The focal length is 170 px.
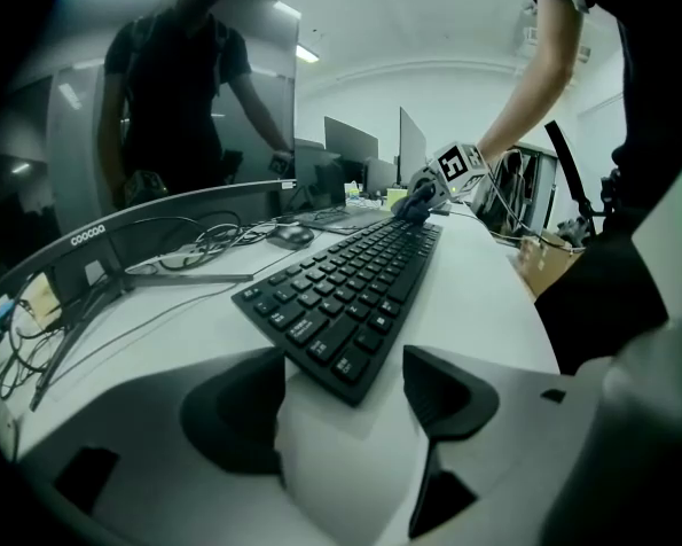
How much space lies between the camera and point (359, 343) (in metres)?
0.106

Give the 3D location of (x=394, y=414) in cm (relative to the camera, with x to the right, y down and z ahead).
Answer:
(3.0, 8.1, 8.1)

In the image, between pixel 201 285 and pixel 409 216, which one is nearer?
pixel 201 285

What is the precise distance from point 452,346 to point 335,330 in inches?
3.66

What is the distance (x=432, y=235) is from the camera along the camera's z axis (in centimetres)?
30.7

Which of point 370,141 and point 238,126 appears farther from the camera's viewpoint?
point 370,141

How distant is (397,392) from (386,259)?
0.149m

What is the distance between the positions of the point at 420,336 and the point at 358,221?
1.182ft

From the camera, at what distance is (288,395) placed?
9.1 cm

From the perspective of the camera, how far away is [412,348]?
0.085 meters

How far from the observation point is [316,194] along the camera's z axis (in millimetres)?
561

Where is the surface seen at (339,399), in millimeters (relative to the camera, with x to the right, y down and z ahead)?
(-1, 75, 90)

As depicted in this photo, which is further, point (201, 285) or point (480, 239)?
point (480, 239)

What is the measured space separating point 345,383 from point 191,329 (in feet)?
0.489

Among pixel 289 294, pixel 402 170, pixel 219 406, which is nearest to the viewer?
pixel 219 406

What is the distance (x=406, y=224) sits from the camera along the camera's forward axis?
35.6cm

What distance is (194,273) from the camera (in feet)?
0.740

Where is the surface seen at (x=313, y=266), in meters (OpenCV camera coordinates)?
(-0.029, -0.007, 0.183)

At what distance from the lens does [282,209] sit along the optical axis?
0.473 m

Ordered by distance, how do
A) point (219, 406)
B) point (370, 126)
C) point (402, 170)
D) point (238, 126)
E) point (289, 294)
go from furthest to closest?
point (370, 126) → point (402, 170) → point (238, 126) → point (289, 294) → point (219, 406)

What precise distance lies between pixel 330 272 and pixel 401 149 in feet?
2.657

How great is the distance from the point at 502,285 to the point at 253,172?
395mm

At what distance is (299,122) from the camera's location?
288.1 cm
